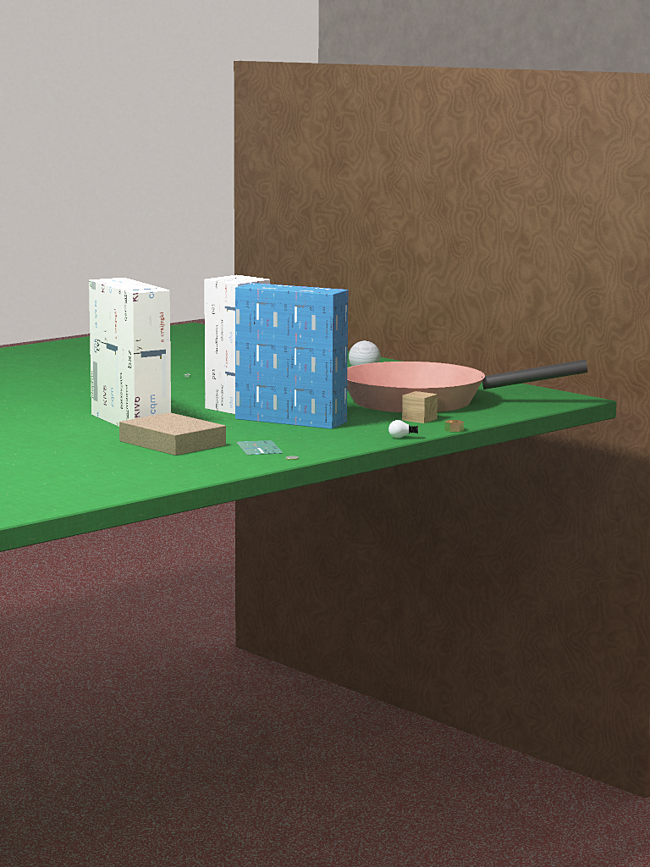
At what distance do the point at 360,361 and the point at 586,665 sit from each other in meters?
0.690

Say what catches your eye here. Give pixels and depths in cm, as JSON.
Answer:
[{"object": "ball", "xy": [364, 353], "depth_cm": 333.0}, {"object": "bulb", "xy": [401, 429], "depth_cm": 282.1}]

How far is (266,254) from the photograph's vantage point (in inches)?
153.35

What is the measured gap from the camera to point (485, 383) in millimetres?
3087

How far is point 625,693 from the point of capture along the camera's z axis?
11.018 feet

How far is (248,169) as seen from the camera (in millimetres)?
3898

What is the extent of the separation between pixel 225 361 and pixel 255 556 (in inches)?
44.60

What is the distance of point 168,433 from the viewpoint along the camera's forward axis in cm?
271.6

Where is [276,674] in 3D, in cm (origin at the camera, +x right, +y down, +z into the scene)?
(-10.3, 50.9, 398.3)

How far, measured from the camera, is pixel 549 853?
3.135 meters

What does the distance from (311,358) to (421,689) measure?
107.8 centimetres

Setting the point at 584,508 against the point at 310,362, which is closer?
the point at 310,362

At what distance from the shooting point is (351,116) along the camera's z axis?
143.93 inches

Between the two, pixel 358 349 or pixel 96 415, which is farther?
pixel 358 349

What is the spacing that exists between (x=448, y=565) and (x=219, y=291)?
909mm

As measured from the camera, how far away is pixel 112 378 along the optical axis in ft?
9.523

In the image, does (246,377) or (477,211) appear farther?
(477,211)

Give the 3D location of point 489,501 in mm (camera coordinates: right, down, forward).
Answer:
(309, 128, 3534)
